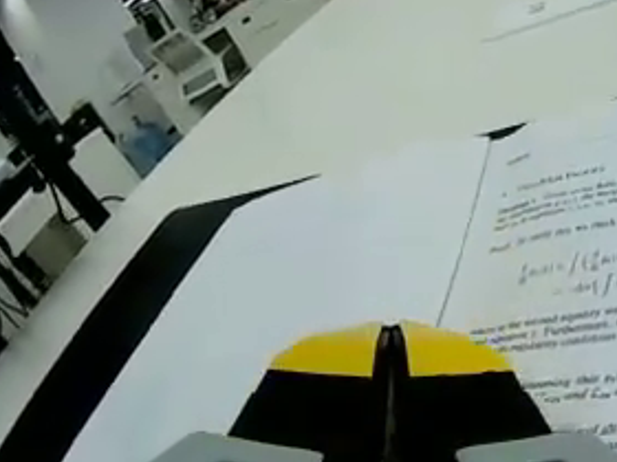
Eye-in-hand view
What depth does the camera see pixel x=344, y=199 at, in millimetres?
234 millimetres.
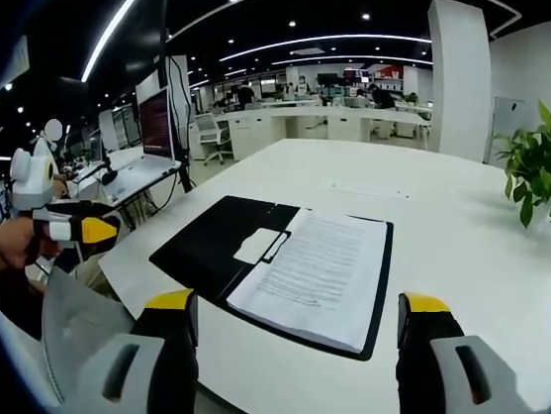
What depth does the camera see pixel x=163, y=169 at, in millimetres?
568 millimetres.
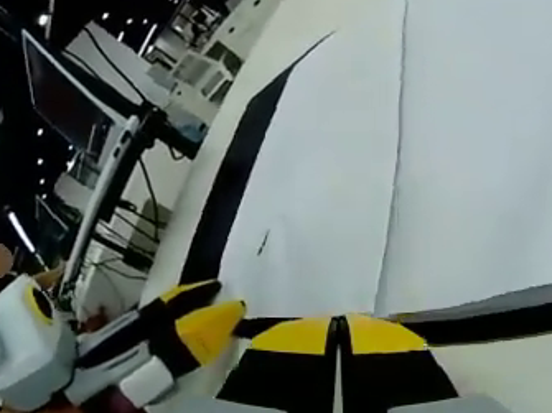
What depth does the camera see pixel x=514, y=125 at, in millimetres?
101 millimetres.
